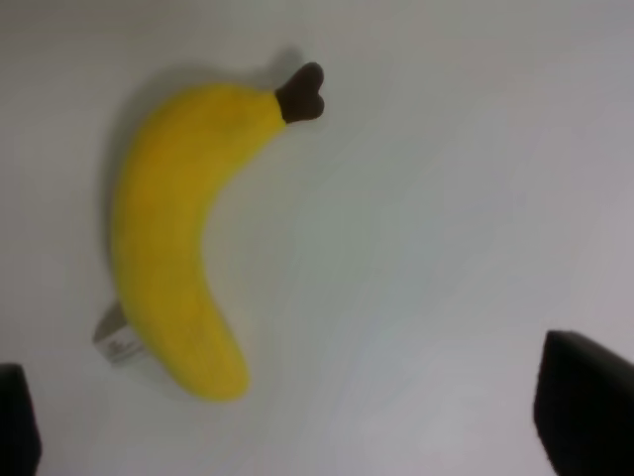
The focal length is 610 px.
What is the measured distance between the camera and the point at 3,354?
1.112 feet

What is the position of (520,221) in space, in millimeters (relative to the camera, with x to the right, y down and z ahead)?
(118, -17, 365)

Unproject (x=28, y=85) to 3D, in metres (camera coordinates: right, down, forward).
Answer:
(-0.152, -0.085, 0.317)

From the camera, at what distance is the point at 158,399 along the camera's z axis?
1.164 feet

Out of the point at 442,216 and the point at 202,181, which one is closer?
the point at 202,181

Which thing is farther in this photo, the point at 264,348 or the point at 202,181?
the point at 264,348

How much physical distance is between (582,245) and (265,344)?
0.660ft

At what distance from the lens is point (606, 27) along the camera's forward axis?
1.155 feet

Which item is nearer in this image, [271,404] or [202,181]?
[202,181]

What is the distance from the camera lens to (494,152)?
0.356 metres

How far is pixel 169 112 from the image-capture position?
29.8 centimetres

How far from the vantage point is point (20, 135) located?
0.321m

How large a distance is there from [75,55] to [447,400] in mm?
288

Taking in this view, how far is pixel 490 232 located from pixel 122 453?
0.253m

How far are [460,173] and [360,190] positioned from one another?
6.0cm

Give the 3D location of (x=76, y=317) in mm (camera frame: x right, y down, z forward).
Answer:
(-137, 37, 341)

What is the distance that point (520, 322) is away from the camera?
0.376 metres

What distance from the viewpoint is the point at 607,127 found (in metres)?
0.363

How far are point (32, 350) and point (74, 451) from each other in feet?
0.211

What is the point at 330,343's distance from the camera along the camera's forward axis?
0.363m

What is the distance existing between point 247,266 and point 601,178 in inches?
8.58
